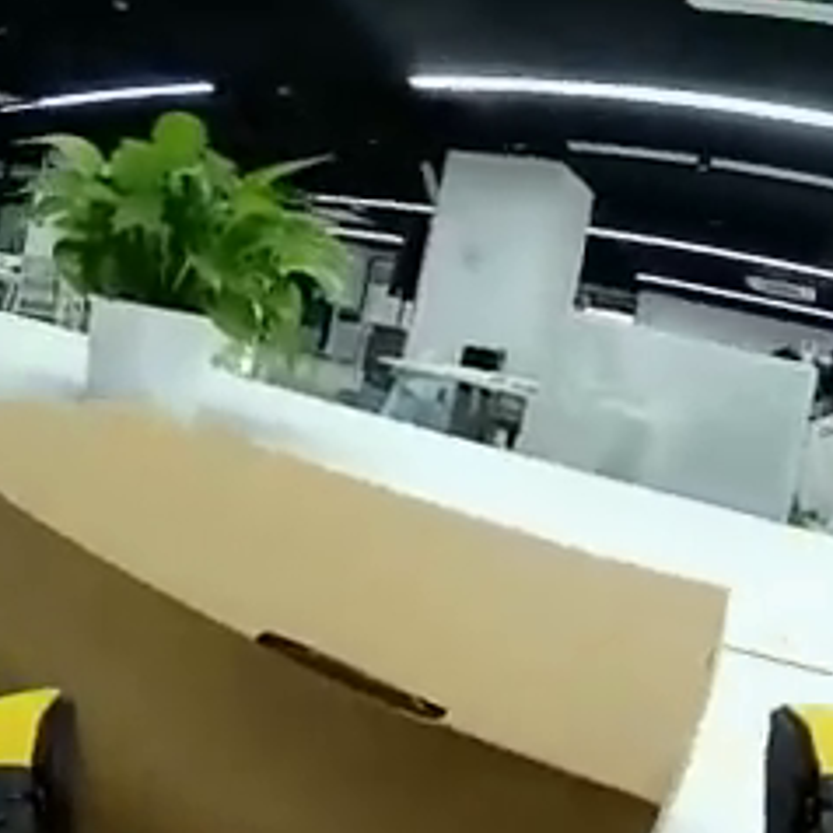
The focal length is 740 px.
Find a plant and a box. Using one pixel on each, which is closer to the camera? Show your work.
Plant: at (166, 225), depth ≈ 70.6 cm
Box: at (390, 726), depth ≈ 12.3 cm
Depths: 12.3 < 70.6
Answer: box
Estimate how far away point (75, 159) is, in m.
0.781
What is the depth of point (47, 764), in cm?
8.5
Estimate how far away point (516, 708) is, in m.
0.128
